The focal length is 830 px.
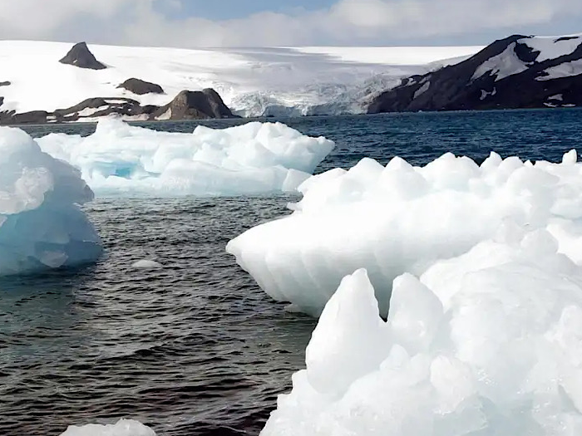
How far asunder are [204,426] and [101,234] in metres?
10.6

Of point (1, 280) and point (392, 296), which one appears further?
point (1, 280)

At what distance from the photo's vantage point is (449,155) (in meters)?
8.69

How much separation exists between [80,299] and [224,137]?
51.7 ft

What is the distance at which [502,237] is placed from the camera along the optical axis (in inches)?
242

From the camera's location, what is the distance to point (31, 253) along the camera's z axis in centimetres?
1254

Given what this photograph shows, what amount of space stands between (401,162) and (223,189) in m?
13.9

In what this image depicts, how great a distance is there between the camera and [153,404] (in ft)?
21.5

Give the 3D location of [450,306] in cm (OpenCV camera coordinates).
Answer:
(93, 52, 490)

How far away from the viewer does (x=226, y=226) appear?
1652 centimetres

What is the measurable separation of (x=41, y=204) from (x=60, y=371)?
19.3ft

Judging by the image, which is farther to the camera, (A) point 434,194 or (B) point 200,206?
(B) point 200,206

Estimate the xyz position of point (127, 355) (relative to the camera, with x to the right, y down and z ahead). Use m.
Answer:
(-1.55, 1.31, 7.93)

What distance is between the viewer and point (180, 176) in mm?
22696

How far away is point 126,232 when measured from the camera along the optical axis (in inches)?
637

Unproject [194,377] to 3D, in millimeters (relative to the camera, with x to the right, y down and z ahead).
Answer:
(-837, 1380, 7219)

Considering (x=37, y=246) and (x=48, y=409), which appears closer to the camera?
(x=48, y=409)

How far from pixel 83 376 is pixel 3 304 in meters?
3.44

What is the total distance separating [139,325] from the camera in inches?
358

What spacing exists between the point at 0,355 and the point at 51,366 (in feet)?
2.46

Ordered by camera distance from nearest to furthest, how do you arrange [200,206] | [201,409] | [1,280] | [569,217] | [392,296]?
[392,296]
[201,409]
[569,217]
[1,280]
[200,206]

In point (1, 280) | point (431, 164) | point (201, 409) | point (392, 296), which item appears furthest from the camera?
point (1, 280)

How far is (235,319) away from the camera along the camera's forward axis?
9214 millimetres
